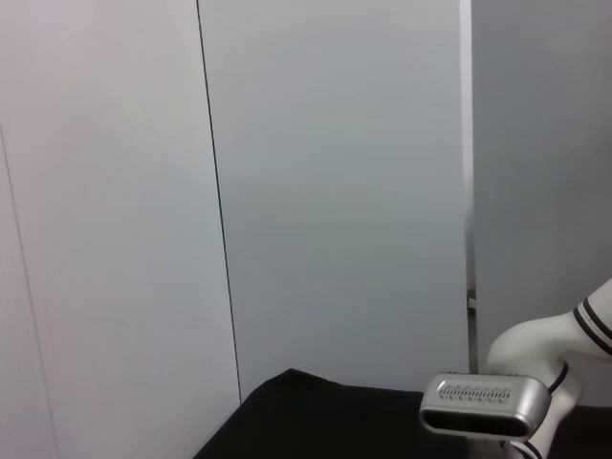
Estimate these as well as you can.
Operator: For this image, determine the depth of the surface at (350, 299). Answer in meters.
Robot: 0.939 metres
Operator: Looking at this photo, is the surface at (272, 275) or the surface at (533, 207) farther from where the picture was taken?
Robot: the surface at (533, 207)
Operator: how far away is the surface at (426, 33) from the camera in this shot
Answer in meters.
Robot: 0.830 metres
